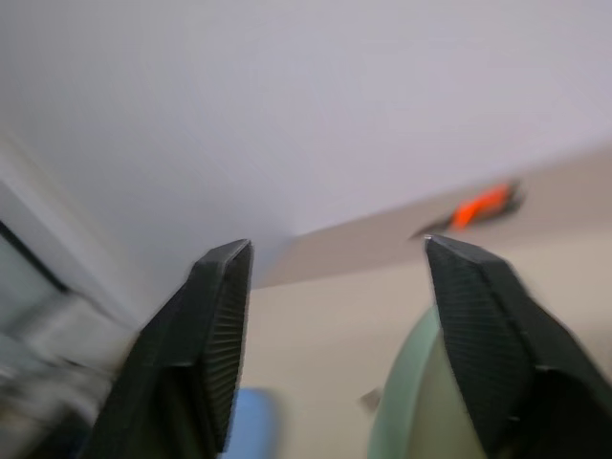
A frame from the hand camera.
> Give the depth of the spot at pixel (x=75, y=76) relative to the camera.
Approximately 90.2 cm.
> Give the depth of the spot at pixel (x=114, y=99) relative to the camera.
Approximately 89.2 cm.
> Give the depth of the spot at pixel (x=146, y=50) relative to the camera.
Approximately 79.8 cm.
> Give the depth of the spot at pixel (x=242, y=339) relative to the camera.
Approximately 8.4 cm.
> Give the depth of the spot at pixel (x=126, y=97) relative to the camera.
Approximately 87.5 cm.
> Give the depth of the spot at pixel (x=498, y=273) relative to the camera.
Approximately 7.3 cm.
